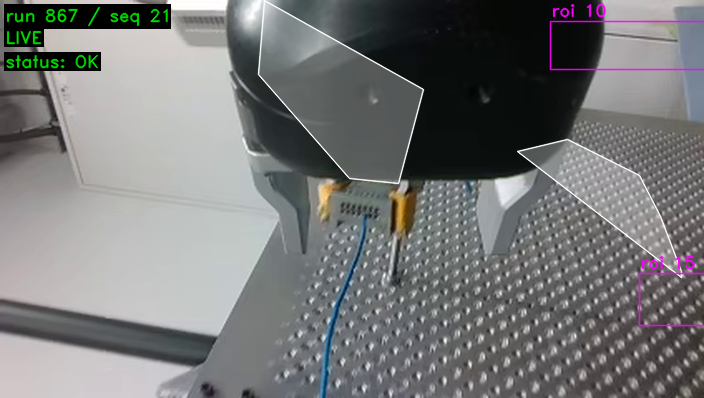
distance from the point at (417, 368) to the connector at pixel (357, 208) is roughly 6 inches
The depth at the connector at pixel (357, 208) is 13 inches.
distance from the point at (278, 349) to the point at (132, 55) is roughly 52 inches
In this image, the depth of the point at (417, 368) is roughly 16 inches.
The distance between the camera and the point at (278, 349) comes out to 16 inches.
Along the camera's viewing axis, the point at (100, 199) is 69 inches out.
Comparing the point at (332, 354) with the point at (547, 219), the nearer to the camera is the point at (332, 354).
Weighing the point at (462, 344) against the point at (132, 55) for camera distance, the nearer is the point at (462, 344).
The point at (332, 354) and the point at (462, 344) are 4 inches apart.
